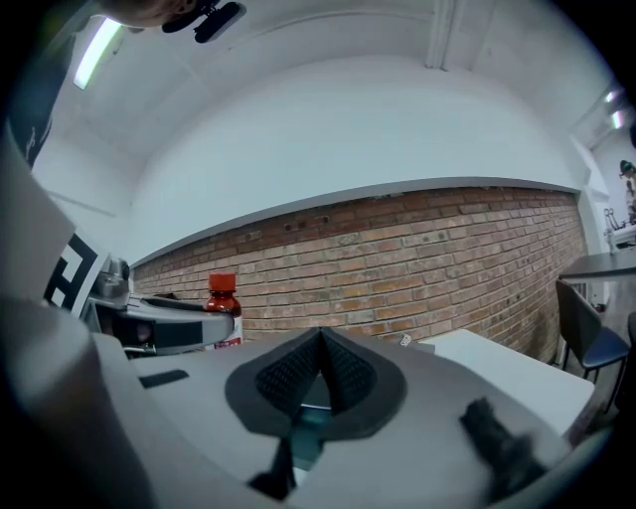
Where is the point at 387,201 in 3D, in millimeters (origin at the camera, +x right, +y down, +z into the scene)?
(329, -260, 676)

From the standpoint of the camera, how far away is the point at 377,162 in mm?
569

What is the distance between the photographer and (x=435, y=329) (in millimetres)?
540

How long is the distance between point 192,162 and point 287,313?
1374mm

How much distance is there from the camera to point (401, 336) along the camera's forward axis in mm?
462

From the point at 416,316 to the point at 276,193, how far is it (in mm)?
840

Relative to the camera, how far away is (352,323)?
24.56 inches

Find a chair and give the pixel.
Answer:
(586,333)

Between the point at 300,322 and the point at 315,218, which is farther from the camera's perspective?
the point at 315,218

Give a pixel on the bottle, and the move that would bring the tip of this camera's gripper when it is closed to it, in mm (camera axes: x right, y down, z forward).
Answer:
(223, 297), offset (-98, -6, 37)

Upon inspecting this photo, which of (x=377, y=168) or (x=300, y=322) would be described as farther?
(x=300, y=322)

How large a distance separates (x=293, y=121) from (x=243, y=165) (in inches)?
15.47

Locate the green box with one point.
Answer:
(313, 424)

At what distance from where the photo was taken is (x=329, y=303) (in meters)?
0.66

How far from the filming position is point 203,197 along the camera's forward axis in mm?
764

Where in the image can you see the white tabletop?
(497, 363)

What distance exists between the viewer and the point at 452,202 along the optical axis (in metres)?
0.60

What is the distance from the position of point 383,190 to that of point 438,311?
60.3 cm

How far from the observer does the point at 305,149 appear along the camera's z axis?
2.140ft

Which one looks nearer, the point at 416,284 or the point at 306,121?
the point at 416,284

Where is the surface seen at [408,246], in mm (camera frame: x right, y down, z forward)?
(407, -38, 627)
